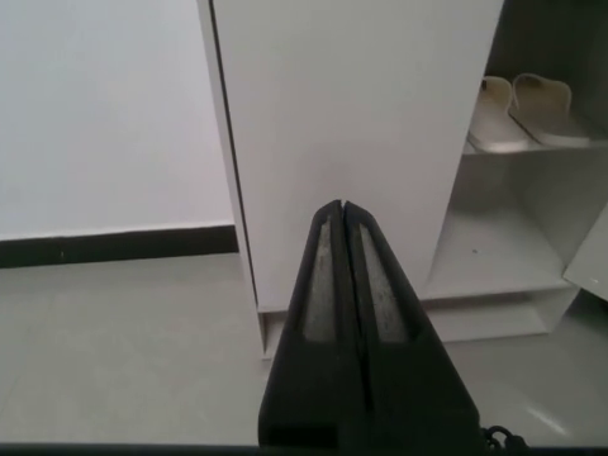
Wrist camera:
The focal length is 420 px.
How far off is the surface at 422,202 from whoever took this picture in centimetres? Round it. Answer: 46 cm
Please tell me the depth of the surface at 213,374 as seen from the camera. Measure in centimetres. Round it. Answer: 65 cm
camera to the surface at 167,237 distance pls
Measure in centimetres. Round it. Answer: 80 cm
From where the camera is, is the surface at 185,298 the more distant one compared to the surface at 66,432? (Y/N) Answer: Y
If I'm looking through this camera, how far away is the surface at 411,141 in centimetres? Round it. Answer: 41 cm
Estimate depth: the surface at 119,205. Measure in centimetres. Round it. Answer: 75 cm
